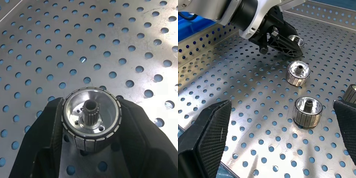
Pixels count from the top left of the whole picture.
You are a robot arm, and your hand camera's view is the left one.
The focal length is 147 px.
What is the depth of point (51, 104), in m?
0.094
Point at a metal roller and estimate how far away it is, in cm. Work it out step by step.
Position in the image: (90, 118)
Edges: (63, 119), (120, 119)
Apparent size = 120 − 63 = 57 px
Actual size ≈ 3.6 cm
Depth = focal length × actual size / apparent size = 147 × 3.6 / 57 = 9.3 cm
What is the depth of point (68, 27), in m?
0.157
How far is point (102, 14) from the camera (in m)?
0.154
